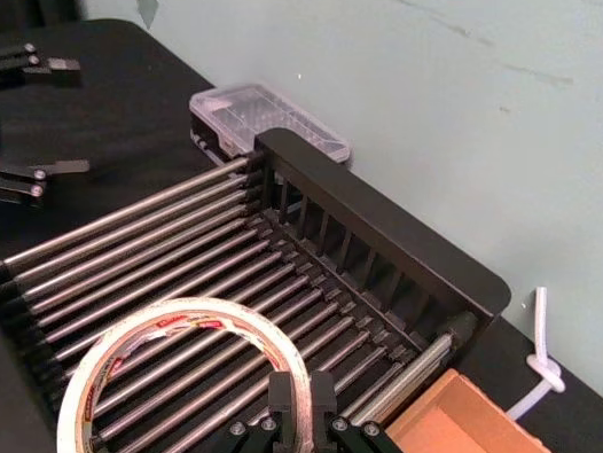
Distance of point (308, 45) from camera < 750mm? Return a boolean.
True
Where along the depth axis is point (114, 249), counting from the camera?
Point (114, 249) sits 308mm from the camera.
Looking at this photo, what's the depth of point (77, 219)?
In this image, the depth of point (77, 219) is roughly 390mm.
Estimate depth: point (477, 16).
As far as I can tell, point (477, 16) is 299mm from the camera.
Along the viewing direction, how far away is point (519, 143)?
The scene depth at point (519, 143) is 308mm.
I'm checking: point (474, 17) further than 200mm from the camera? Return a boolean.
True
